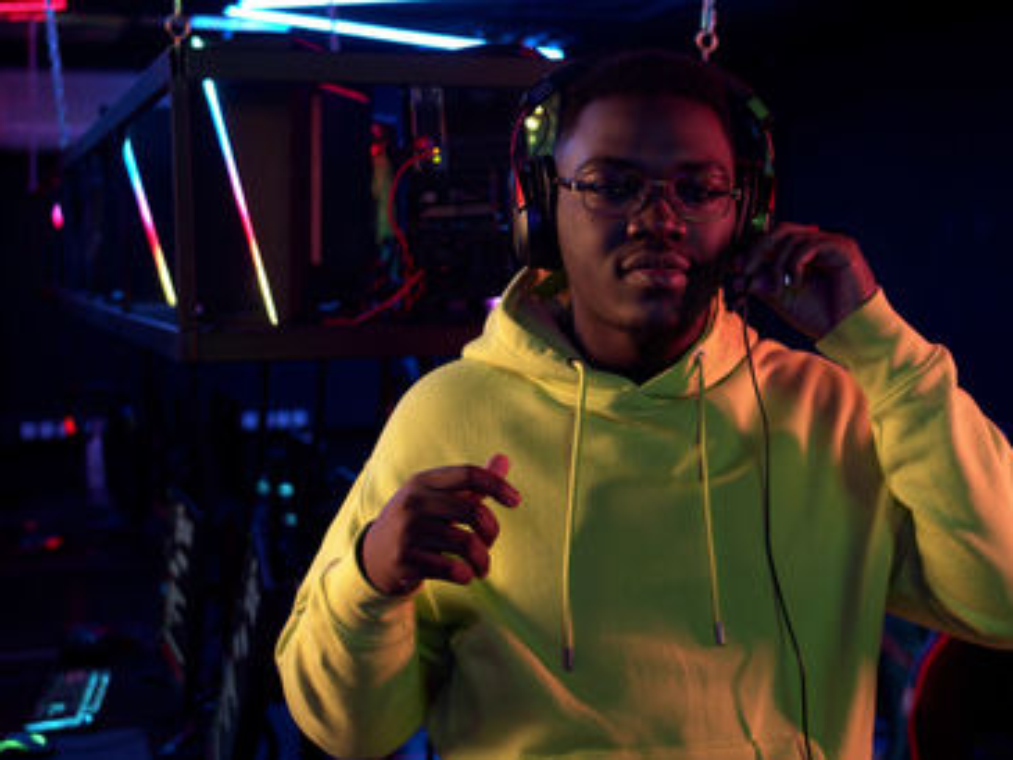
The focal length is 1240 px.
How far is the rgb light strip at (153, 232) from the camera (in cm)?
244.1
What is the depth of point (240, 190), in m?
1.673
